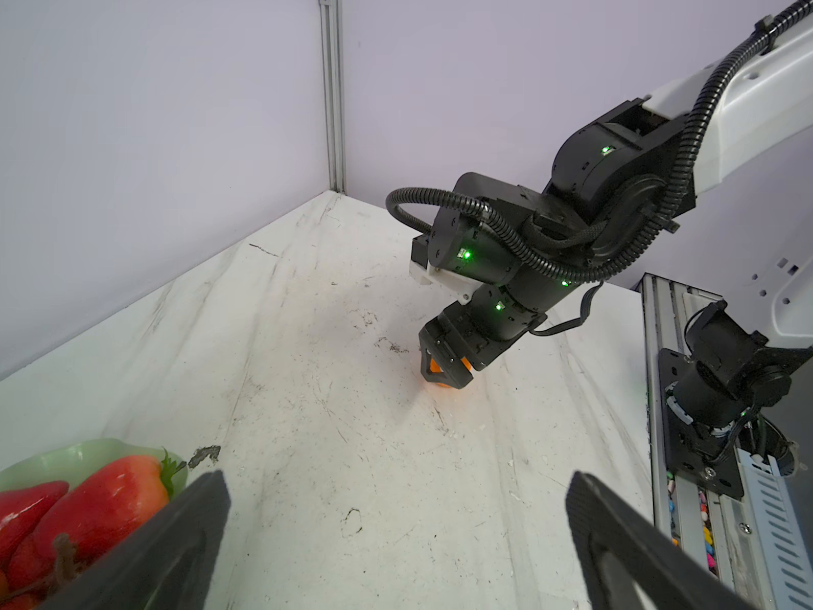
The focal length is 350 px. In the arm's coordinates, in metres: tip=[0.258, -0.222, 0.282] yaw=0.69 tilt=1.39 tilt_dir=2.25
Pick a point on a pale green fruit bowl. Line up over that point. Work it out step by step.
Pale green fruit bowl: at (45, 464)
Where the gripper would land: below the picture
Gap right in the picture ≈ -0.285 m
Gap up in the picture ≈ 0.111 m
Picture right, in the arm's axes = (cos(yaw), sin(yaw)) = (cos(0.69), sin(0.69)) = (0.771, 0.637)
Picture up, in the arm's axes = (-sin(yaw), cos(yaw)) = (-0.637, 0.771)
Move = gap right · picture right + gap up · picture up = -0.285 · (0.771, 0.637) + 0.111 · (-0.637, 0.771) = (-0.290, -0.096) m
New position = tip + move = (0.258, -0.222) + (-0.290, -0.096) = (-0.032, -0.318) m
Distance to move = √((-0.290)² + (-0.096)²) = 0.305 m
Lined up before the move (within 0.02 m)? 0.305 ≥ 0.02, so no
